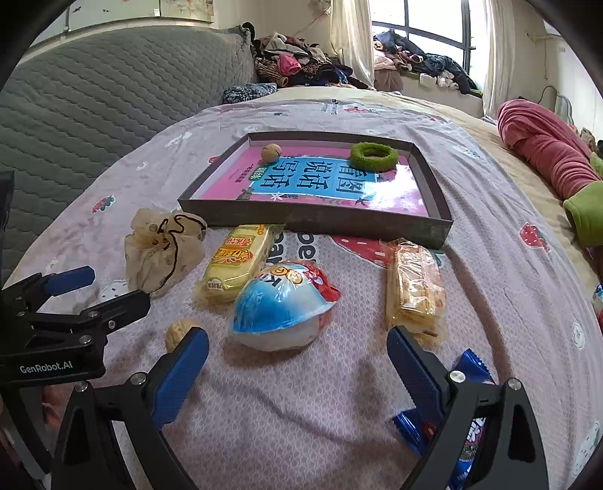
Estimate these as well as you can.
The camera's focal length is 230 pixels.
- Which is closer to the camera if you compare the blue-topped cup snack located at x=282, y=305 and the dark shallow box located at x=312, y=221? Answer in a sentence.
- Between the dark shallow box located at x=312, y=221 and the blue-topped cup snack located at x=282, y=305, the nearer to the camera turns out to be the blue-topped cup snack.
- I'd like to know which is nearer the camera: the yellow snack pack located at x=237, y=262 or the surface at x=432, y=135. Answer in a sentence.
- Looking at the yellow snack pack located at x=237, y=262 and the surface at x=432, y=135, the camera sits closer to the yellow snack pack located at x=237, y=262.
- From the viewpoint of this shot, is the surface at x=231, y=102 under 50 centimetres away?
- No.
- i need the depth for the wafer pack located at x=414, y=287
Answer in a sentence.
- The wafer pack located at x=414, y=287 sits 13.9 centimetres from the camera.
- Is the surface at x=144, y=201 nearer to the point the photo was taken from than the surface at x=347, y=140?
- Yes.
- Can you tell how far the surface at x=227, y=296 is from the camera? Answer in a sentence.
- The range from the camera to the surface at x=227, y=296 is 16.2 centimetres.
